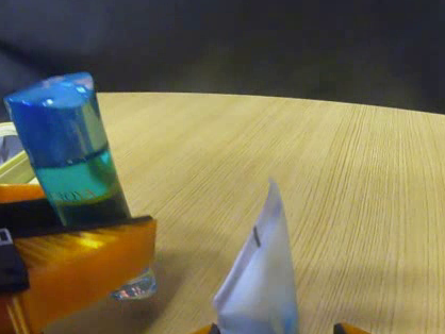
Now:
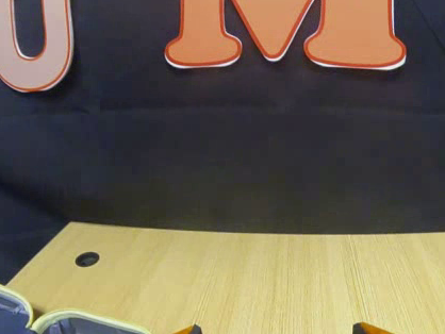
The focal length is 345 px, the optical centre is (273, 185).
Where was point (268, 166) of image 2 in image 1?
[252, 6]
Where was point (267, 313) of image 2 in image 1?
[206, 160]
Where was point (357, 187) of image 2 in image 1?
[358, 32]
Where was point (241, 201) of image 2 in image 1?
[227, 52]
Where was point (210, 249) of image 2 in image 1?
[191, 109]
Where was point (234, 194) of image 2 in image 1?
[219, 43]
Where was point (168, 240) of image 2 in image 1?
[156, 103]
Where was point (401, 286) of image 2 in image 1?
[403, 158]
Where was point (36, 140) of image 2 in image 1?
[53, 13]
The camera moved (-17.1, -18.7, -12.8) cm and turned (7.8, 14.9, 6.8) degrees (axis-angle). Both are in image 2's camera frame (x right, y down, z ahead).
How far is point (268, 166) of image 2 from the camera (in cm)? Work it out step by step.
In image 1: (252, 6)
Lens distortion: too large to triangulate
Estimated depth ≈ 57.7 cm
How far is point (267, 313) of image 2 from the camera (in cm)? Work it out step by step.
In image 1: (206, 160)
Lens distortion: too large to triangulate
Estimated depth ≈ 49.4 cm
